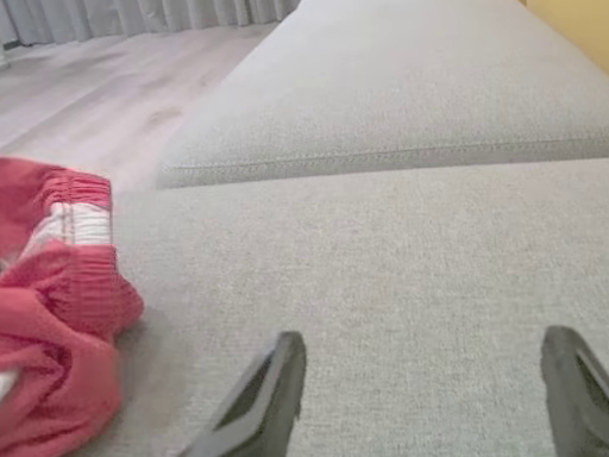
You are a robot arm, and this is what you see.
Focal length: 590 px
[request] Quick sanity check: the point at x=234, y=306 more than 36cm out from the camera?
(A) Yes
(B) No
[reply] (B) No
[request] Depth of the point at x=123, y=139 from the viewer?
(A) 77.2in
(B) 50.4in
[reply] (A) 77.2in
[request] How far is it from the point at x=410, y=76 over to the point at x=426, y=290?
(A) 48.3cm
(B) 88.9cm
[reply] (A) 48.3cm
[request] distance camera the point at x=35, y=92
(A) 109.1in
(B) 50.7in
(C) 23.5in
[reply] (A) 109.1in
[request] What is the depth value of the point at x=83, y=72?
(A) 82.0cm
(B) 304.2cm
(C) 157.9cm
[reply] (B) 304.2cm
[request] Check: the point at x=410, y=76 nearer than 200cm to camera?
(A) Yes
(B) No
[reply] (A) Yes
